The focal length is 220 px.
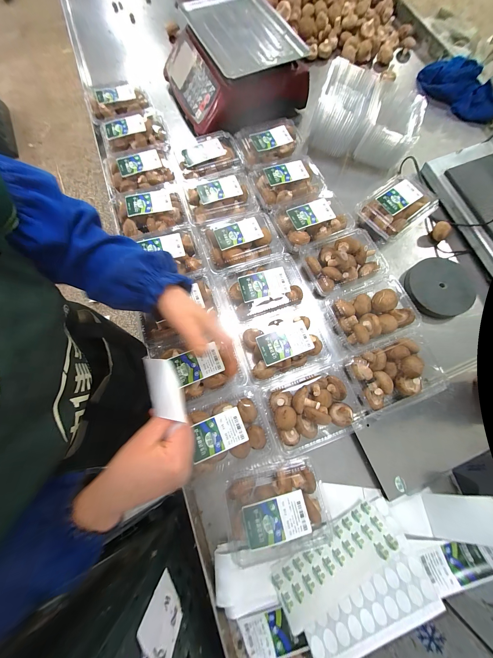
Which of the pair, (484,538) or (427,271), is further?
(427,271)

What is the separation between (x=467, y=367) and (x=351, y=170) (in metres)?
0.589

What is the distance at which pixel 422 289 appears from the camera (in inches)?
20.14

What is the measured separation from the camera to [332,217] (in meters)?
0.497

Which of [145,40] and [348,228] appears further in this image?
[145,40]

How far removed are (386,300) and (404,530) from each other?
0.413 m

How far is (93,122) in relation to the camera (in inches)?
24.54

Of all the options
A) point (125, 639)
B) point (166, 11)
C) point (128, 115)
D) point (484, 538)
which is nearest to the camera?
point (125, 639)

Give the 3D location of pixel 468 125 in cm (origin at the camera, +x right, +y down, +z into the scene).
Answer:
(67.3, -61.7, 65.7)

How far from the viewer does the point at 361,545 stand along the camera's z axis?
0.360 meters

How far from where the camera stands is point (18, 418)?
0.633 feet

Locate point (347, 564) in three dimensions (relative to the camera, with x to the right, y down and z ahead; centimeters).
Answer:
(16.5, 38.4, 35.3)

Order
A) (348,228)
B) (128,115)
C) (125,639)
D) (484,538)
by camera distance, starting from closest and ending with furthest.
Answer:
(125,639)
(484,538)
(348,228)
(128,115)

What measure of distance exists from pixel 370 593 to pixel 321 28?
1.478 metres

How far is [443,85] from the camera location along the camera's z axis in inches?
25.67

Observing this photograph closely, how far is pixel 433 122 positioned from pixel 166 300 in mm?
987

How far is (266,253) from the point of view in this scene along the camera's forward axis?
0.502 meters

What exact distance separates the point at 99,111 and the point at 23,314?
0.751 meters

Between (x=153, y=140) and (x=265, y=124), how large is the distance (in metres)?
0.308

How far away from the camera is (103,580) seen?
0.306 metres

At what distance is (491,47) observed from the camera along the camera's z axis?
111.1 cm

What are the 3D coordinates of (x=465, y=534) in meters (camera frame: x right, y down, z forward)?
(0.346, 0.325, 0.344)
